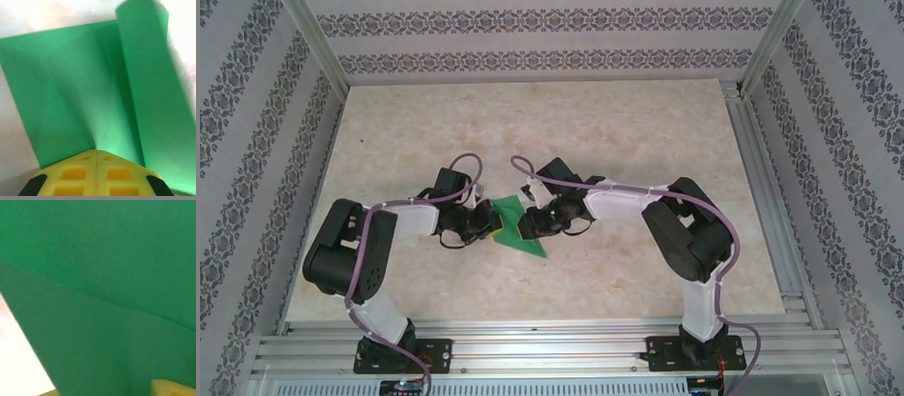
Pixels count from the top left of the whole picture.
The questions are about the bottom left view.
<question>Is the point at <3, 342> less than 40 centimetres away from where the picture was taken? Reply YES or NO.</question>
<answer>YES</answer>
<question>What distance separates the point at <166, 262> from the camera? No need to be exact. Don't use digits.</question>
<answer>nine centimetres</answer>
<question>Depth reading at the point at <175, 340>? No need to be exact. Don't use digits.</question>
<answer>nine centimetres</answer>
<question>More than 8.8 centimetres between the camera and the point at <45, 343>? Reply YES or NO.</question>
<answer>NO</answer>
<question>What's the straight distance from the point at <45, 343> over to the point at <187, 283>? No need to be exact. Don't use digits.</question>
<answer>four centimetres</answer>
